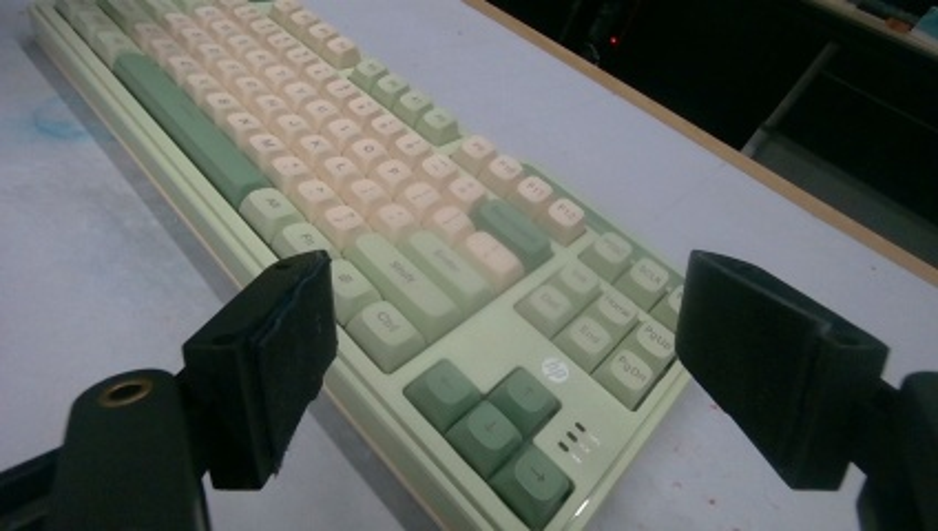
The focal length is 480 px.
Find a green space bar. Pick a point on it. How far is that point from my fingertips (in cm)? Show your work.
Where the fingertips would meet: pixel (505, 293), depth ≈ 11.2 cm
Green space bar: pixel (235, 178), depth ≈ 19.2 cm
Forward = object depth − fingertip depth = 19.2 − 11.2 = 8.0 cm
Right of the fingertips ≈ -10.2 cm
Down from the fingertips ≈ -4.1 cm
Total distance = √(forward² + right² + down²) = √(8.0² + (-10.2)² + (-4.1)²) = 13.6 cm
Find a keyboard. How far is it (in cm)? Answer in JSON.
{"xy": [505, 377], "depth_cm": 16.7}
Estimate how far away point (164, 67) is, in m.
0.239
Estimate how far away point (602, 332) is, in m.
0.181
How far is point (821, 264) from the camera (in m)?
0.333
